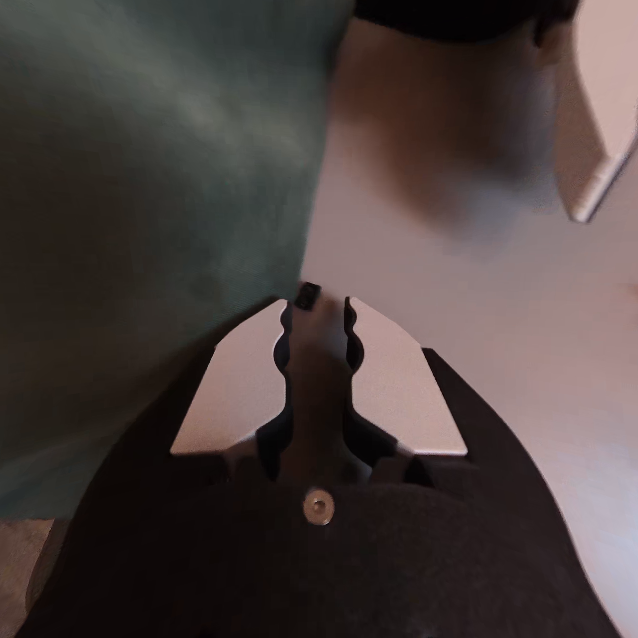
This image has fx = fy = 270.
From where the picture was taken, the surface at (390,30) is about 20.0 cm away.
The distance from the camera to the surface at (467,281) is 14.5 cm.
Of the surface at (214,136) and the surface at (148,416), the camera is closer to the surface at (148,416).
The z-distance from the camera to the surface at (156,155) is 9.1 cm.
